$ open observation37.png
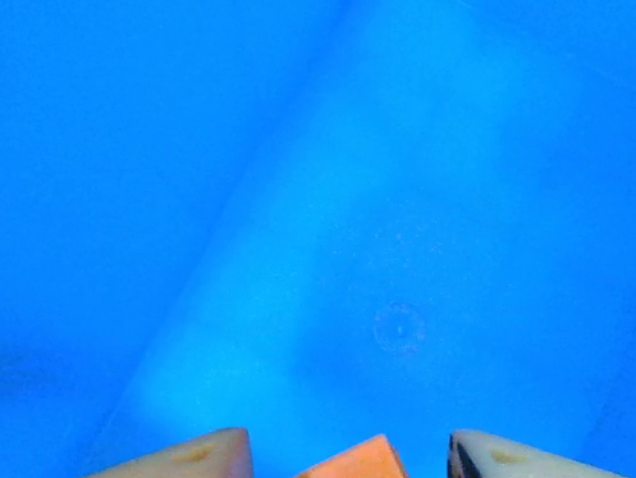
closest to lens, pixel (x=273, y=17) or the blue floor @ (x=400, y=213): Pixel (x=273, y=17)
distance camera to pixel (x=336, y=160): 6.3 in
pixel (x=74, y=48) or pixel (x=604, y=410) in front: Pixel (x=74, y=48)
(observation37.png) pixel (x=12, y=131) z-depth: 2.7 in
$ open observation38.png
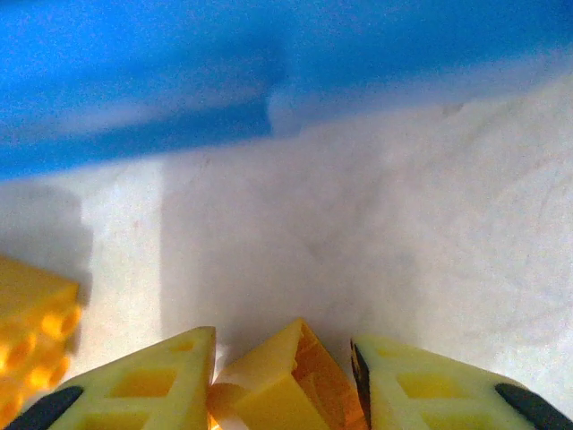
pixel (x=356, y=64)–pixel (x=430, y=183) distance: 1.4 in
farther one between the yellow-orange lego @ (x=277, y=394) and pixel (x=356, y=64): Pixel (x=356, y=64)
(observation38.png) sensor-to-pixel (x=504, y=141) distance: 3.3 in
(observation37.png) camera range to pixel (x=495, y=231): 6.1 in
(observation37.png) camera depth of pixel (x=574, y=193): 6.2 in
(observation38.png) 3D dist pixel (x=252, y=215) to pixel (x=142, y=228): 1.2 in
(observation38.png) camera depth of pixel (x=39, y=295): 3.6 in
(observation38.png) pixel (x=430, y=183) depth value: 3.5 in
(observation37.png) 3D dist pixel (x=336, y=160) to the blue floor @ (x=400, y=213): 1.0 in
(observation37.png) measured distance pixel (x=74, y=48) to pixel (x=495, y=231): 4.9 in
